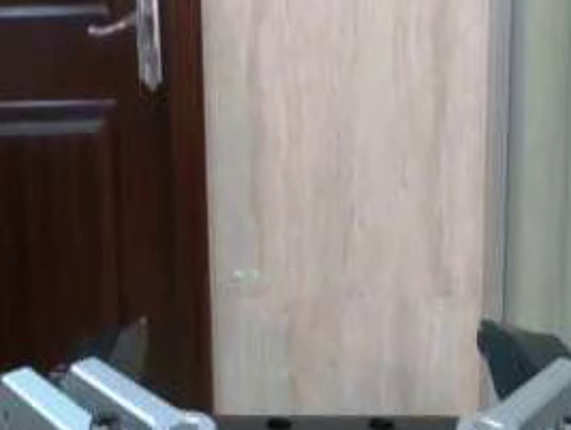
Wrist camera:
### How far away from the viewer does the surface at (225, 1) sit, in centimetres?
The camera is 119.2 cm from the surface at (225, 1).

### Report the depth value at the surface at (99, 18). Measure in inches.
Somewhere near 51.0 in.

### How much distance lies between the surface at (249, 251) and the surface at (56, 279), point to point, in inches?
Looks like 16.3 in.

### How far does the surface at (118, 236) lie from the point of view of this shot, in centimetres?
Depth: 138.4 cm.

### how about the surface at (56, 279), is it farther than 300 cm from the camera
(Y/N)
N

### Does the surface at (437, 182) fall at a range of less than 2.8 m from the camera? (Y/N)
Y

